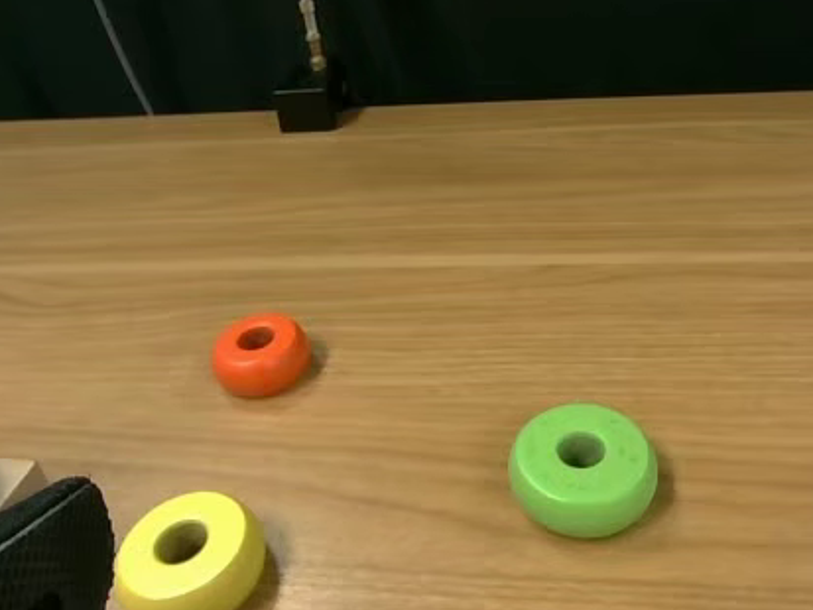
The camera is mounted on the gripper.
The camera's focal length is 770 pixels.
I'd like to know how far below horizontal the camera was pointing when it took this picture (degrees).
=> 36 deg
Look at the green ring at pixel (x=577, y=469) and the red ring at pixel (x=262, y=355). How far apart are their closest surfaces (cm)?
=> 11.2 cm
